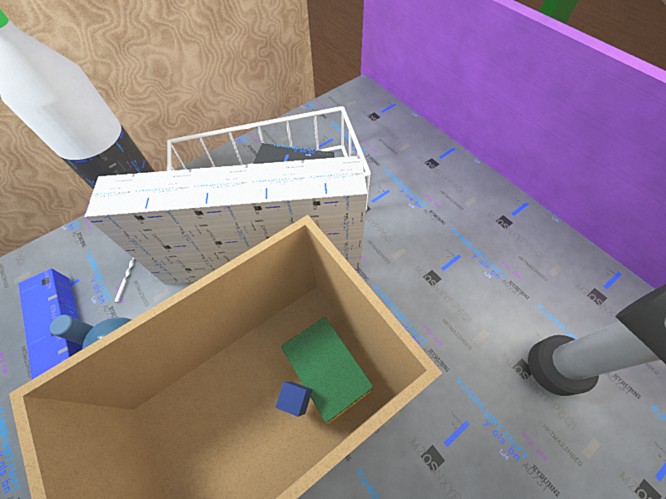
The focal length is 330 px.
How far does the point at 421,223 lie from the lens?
0.550m

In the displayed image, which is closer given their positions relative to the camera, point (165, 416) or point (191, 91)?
point (165, 416)

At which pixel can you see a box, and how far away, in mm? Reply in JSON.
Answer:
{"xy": [227, 211], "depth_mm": 363}

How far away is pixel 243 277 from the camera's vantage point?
1.155ft

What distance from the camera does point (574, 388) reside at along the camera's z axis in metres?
0.389

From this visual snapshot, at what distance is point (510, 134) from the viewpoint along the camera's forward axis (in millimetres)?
535

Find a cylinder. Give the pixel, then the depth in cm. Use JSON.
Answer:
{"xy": [70, 328], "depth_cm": 40.3}

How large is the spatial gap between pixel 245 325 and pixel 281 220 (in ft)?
0.513

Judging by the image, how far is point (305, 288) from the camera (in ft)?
1.554

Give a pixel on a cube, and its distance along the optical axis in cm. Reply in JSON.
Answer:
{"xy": [294, 398], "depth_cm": 36.3}

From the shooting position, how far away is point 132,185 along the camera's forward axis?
1.212 feet

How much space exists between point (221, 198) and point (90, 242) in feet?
1.134

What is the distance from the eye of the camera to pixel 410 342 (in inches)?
11.33

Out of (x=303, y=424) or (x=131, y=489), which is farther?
(x=303, y=424)

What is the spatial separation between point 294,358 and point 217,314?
0.349 ft

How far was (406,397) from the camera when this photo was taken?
0.873 feet

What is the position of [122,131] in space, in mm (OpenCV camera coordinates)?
(-289, -162, 458)

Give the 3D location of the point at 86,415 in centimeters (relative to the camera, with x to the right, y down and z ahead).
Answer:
(-24.7, 16.6, 33.3)

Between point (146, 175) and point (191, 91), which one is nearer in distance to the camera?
point (146, 175)

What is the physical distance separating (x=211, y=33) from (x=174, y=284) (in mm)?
571
